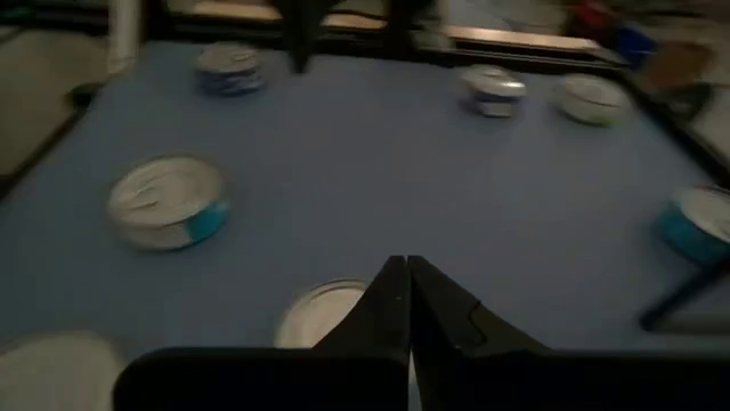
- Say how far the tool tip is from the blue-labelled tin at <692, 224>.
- 35 cm.
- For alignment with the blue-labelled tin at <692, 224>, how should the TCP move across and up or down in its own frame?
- Right: 28 cm / down: 7 cm.
